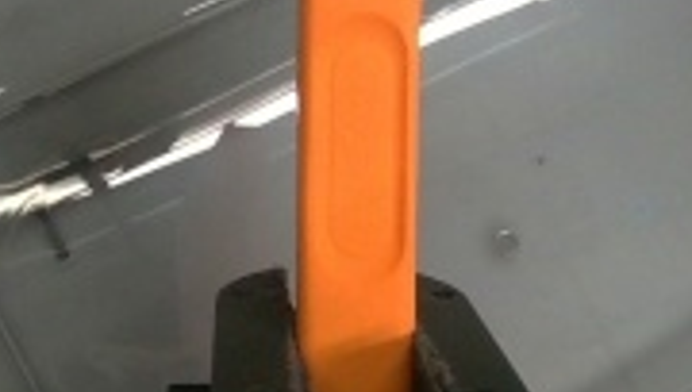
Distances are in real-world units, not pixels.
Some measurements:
distance from the spot at pixel (x=251, y=309) to the spot at pixel (x=32, y=240): 4.0 inches.
farthest of the spot at pixel (x=32, y=240) and the lid @ (x=593, y=159): The lid @ (x=593, y=159).
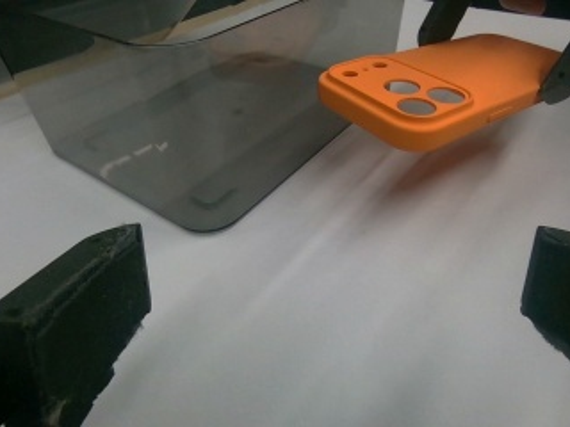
distance from the spot at pixel (x=264, y=244) to the case @ (x=444, y=88): 4.7 inches.
farthest of the spot at pixel (x=255, y=296) and the spot at pixel (x=70, y=347): The spot at pixel (x=255, y=296).
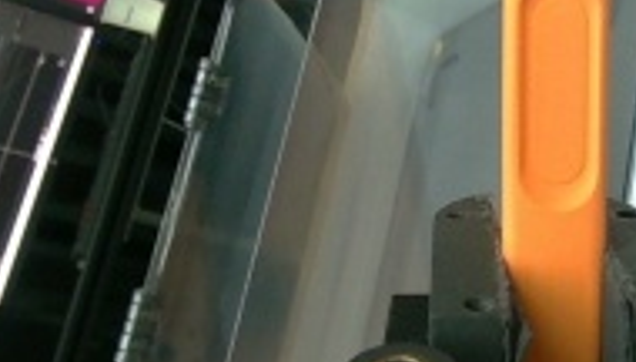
distance from the orange case @ (x=550, y=145) to the spot at pixel (x=473, y=273): 0.7 inches.
farthest of the spot at pixel (x=440, y=8) and the spot at pixel (x=292, y=259): The spot at pixel (x=440, y=8).
